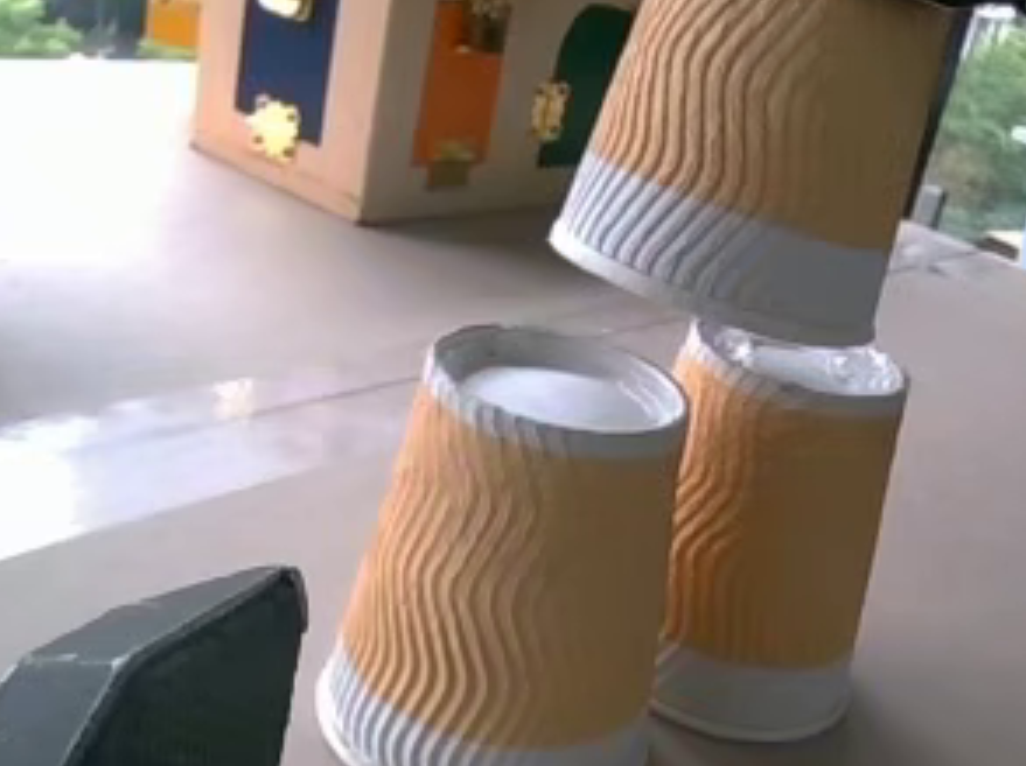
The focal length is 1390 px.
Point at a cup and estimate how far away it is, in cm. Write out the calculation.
Location: (484, 694)
Endpoints: (377, 532), (656, 626)
Apparent span = √((656 − 377)² + (626 − 532)²) = 294 px
Physical span ≈ 5.9 cm
Depth = focal length × physical span ÷ apparent span = 1390 × 5.9 ÷ 294 = 27.9 cm
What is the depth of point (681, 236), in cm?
28.0
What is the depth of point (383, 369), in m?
0.474
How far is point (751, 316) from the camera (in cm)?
28.3
